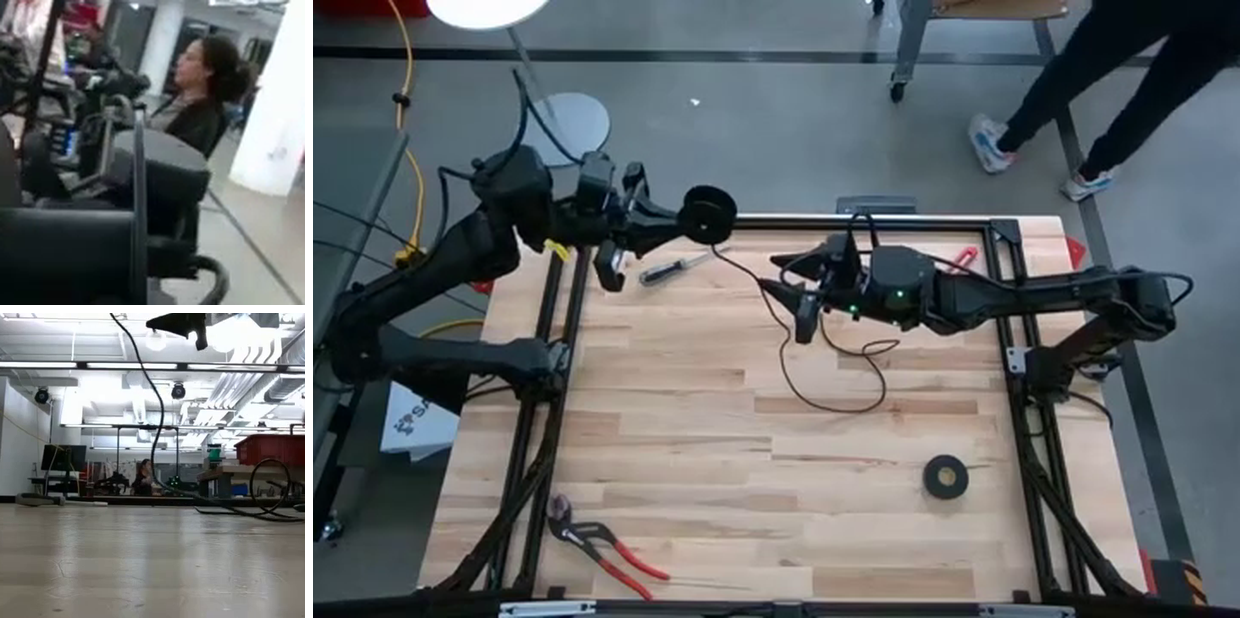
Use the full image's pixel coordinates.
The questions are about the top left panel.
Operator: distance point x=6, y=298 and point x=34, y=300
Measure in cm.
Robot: 0.6cm
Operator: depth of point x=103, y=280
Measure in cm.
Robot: 11.5cm
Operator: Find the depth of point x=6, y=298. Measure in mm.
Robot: 115mm
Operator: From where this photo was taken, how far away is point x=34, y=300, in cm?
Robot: 11.5cm
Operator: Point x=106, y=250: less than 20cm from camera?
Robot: Yes
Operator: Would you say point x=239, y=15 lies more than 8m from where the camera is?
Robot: No
